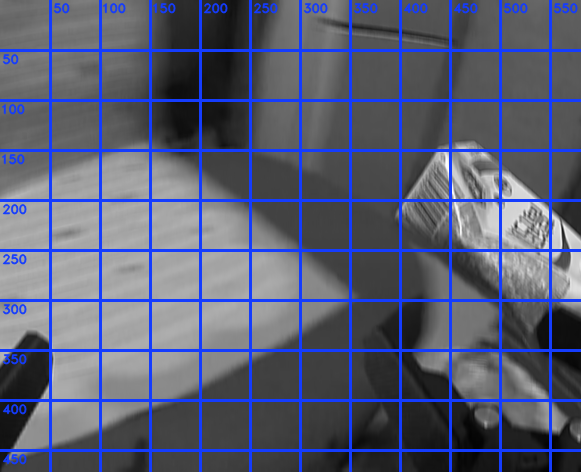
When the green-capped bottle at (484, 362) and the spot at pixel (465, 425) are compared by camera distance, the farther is the green-capped bottle at (484, 362).
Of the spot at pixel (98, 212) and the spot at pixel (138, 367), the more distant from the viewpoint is the spot at pixel (98, 212).
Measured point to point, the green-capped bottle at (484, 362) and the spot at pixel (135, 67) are 582 millimetres apart.
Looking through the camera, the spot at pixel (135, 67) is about 388 millimetres away.
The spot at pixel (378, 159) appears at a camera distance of 873 millimetres.
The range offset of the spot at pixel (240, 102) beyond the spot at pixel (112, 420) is 509 millimetres.
